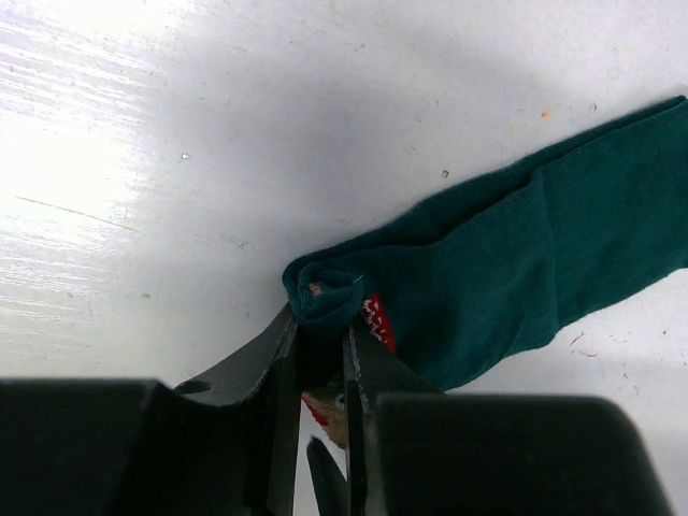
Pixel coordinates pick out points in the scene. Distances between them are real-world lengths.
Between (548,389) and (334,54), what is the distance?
7.78 inches

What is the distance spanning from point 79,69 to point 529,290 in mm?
176

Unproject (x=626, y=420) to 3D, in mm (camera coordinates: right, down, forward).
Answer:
(23, 13, 34)

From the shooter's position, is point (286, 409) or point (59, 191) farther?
point (59, 191)

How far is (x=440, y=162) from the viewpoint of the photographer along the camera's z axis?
15.0cm

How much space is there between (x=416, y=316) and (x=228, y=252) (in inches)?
2.94

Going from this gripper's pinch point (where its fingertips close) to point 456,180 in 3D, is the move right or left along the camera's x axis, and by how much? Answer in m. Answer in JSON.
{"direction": "right", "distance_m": 0.048}

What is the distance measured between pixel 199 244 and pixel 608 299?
0.609 ft

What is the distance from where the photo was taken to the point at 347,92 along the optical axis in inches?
5.16

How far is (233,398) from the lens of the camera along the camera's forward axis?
0.07 m

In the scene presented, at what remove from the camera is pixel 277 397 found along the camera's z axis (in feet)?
0.25

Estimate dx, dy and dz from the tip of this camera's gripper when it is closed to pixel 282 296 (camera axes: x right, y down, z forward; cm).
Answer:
(-1.6, -0.5, 0.5)

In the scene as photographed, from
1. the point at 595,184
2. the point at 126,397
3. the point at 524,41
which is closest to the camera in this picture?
the point at 126,397

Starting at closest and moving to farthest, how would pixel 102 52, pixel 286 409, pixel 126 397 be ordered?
pixel 126 397 < pixel 286 409 < pixel 102 52

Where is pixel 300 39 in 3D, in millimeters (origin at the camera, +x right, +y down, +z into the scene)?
(-12, -64, 121)

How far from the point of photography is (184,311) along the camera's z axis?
0.15 metres

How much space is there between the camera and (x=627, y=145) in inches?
6.52

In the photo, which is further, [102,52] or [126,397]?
[102,52]

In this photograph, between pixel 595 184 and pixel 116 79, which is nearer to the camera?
pixel 116 79

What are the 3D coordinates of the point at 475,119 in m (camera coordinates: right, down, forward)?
(0.047, -0.049, 0.147)

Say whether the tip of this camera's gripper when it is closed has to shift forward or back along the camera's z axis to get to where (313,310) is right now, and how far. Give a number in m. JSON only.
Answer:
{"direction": "back", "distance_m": 0.021}

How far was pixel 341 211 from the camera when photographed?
14.7cm

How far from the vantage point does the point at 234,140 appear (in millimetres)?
127

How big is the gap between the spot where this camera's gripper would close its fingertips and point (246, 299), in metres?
0.03

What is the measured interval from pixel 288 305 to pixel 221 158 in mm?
51

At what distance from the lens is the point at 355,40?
12.5cm

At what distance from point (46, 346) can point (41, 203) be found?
0.162ft
